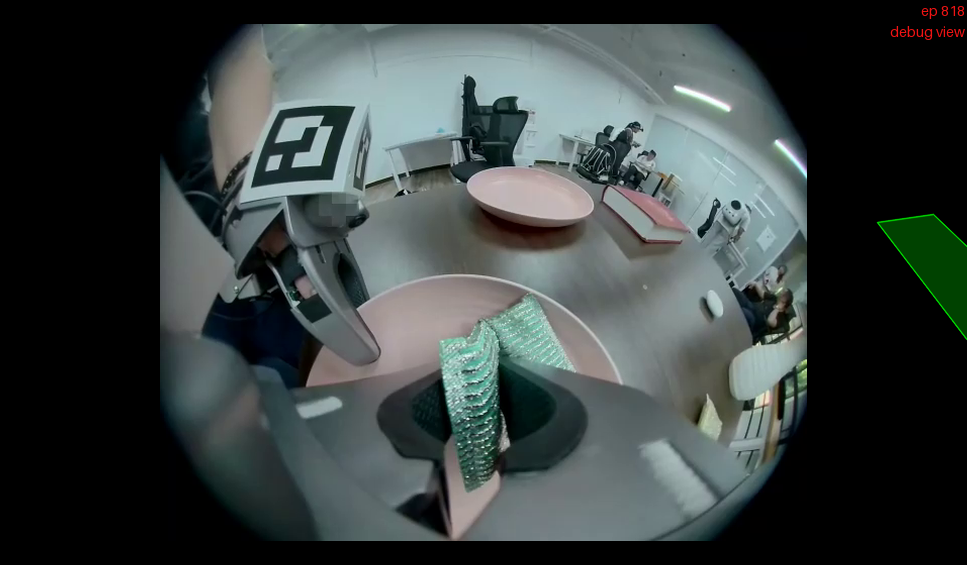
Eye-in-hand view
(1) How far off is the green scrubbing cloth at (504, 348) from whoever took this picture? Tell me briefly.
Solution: Around 4.3 inches.
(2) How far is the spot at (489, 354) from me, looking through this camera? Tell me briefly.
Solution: The spot at (489, 354) sits about 3.6 inches away.
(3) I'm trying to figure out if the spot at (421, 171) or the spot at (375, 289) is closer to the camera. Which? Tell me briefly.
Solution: The spot at (375, 289) is closer to the camera.
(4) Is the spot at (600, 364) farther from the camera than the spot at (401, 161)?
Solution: no
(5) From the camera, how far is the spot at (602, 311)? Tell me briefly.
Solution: Approximately 6.1 inches.
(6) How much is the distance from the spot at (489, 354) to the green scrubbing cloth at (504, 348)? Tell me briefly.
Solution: Somewhere around 0.9 inches.
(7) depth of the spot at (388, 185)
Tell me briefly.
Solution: It's about 87.8 inches away.
